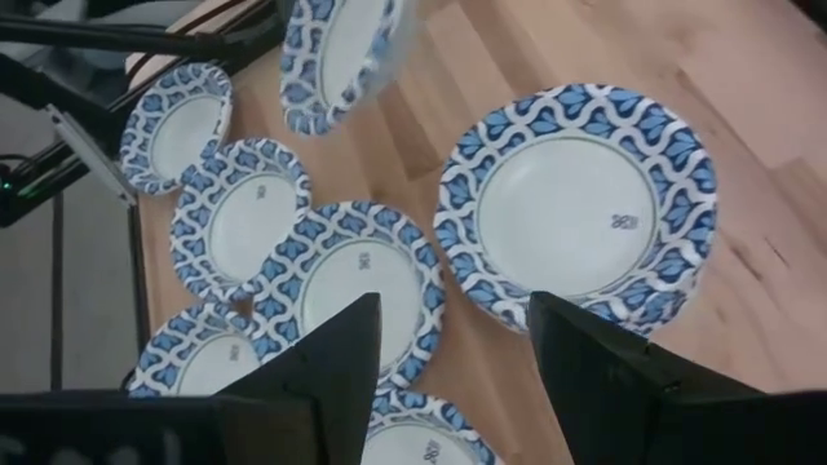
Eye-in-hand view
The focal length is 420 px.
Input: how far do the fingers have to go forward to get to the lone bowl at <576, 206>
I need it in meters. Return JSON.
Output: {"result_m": 0.213}
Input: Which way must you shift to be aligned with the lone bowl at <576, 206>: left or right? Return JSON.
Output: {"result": "right"}
